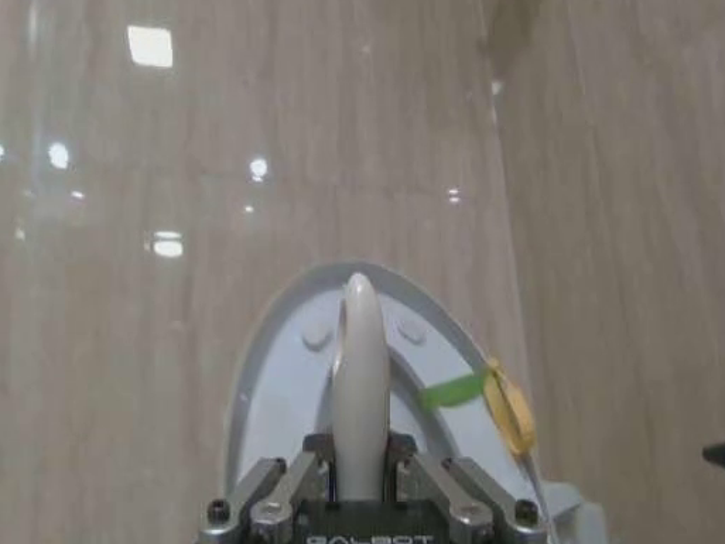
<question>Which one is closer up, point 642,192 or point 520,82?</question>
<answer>point 642,192</answer>
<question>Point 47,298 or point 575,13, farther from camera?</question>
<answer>point 575,13</answer>
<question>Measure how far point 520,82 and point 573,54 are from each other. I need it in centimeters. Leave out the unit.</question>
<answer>16.0</answer>
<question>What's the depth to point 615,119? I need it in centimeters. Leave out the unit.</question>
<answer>85.8</answer>
